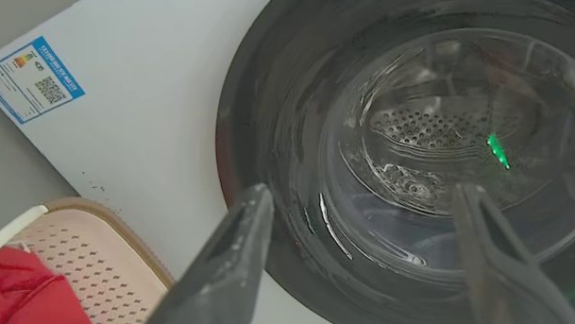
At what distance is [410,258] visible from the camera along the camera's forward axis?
562 mm

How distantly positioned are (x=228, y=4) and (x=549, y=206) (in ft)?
1.329

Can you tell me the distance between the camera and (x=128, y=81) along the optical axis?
53.7cm

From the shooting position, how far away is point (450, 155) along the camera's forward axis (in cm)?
51.4

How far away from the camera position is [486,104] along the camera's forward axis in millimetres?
465

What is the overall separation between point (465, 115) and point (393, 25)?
14.4 centimetres

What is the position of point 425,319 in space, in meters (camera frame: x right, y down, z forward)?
(0.173, 0.201, 0.562)

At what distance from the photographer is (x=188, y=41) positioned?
0.487 metres

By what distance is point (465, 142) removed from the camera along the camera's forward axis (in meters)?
0.501

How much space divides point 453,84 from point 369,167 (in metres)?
0.142

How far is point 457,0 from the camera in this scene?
1.232ft

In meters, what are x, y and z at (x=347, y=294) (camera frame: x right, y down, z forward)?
(0.075, 0.166, 0.572)

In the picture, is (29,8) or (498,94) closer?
(498,94)

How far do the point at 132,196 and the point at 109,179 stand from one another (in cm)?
3.4

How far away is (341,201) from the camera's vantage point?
0.547 metres

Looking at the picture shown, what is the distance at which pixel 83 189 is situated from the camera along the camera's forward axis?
0.657m

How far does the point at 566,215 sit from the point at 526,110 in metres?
0.132

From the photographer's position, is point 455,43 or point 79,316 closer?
point 455,43

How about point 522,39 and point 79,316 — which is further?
point 79,316

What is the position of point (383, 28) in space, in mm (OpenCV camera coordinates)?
(86, -121, 410)

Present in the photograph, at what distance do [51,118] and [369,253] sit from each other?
0.412 meters
